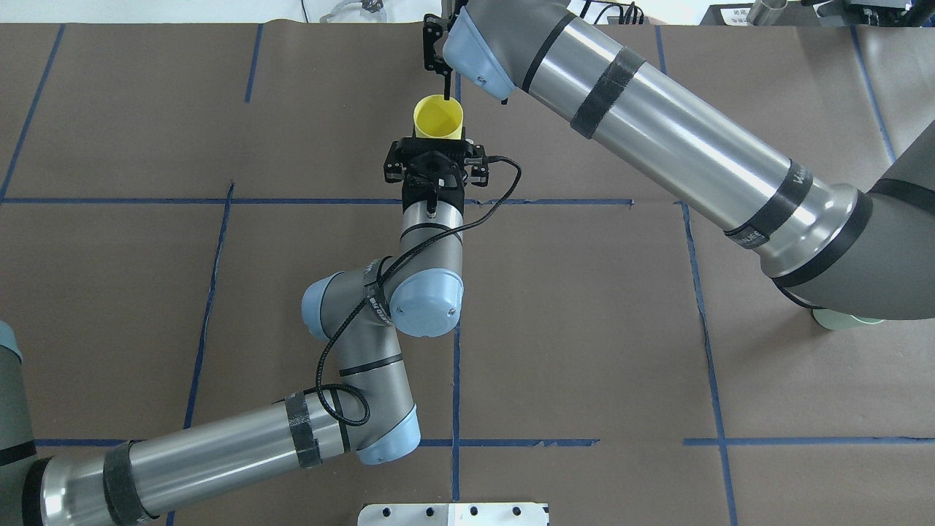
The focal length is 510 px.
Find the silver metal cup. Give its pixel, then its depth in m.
(762, 12), 1.077 m
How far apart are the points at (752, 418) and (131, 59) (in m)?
1.28
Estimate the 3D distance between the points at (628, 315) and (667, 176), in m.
0.44
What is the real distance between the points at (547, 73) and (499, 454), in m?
0.55
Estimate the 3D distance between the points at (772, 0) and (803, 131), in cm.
33.5
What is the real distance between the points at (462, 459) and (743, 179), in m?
0.55
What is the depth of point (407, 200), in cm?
61.8
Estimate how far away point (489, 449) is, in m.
0.76
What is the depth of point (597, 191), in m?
0.91
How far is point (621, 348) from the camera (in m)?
0.81
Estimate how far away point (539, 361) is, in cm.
80.0
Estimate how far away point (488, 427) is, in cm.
76.4
